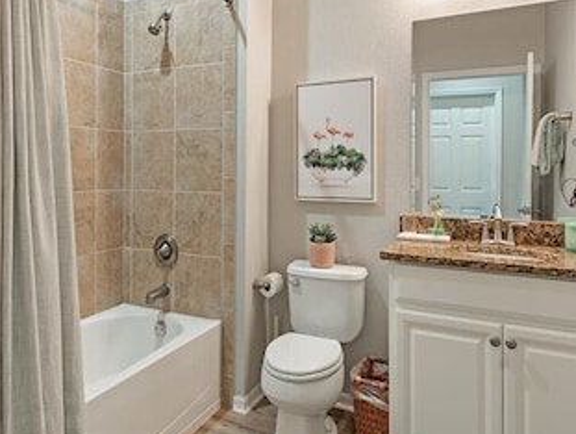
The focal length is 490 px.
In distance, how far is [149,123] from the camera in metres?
2.57

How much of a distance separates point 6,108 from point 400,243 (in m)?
1.62

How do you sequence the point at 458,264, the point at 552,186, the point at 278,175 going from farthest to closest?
the point at 278,175
the point at 552,186
the point at 458,264

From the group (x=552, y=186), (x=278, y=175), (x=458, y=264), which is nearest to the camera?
(x=458, y=264)

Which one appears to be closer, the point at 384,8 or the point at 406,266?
the point at 406,266

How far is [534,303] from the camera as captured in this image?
1.83 meters

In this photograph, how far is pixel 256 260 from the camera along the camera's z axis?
8.44 ft

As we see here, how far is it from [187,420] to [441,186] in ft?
5.19

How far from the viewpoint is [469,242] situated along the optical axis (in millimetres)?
2318

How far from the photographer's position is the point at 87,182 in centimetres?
240

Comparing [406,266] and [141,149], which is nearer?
[406,266]

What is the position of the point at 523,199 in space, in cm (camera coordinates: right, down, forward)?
(99, -10, 229)

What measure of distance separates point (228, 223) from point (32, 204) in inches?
49.4

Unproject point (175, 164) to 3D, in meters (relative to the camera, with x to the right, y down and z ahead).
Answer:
(-0.62, -0.29, 2.55)

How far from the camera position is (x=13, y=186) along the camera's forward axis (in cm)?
121

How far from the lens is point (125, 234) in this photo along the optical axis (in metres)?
2.69

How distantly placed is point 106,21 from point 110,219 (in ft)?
3.54

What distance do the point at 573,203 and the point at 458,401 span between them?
95 centimetres

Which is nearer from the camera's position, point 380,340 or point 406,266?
point 406,266

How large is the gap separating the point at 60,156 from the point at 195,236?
1184 mm

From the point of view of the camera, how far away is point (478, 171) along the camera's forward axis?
7.65 feet

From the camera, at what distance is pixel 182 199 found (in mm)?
2550

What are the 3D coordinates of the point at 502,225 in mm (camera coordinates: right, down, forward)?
(908, 14, 2302)
